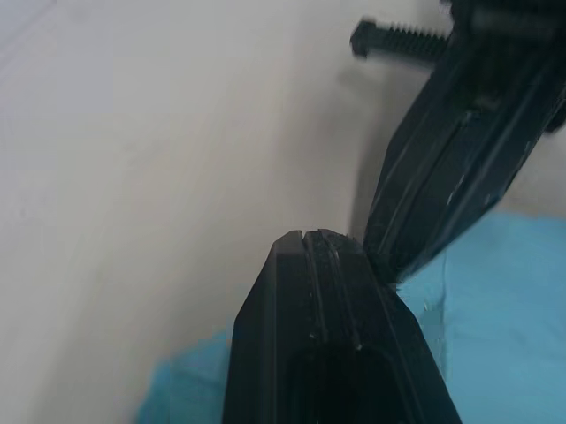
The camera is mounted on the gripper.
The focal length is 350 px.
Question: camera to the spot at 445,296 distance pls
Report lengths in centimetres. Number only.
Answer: 9.2

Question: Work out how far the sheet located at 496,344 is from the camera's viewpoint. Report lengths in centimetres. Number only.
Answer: 8.5

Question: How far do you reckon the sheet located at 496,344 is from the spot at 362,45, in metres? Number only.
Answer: 0.131

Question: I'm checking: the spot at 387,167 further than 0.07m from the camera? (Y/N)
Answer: Y

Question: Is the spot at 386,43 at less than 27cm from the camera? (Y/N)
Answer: Y

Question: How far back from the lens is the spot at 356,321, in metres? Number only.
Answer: 0.059

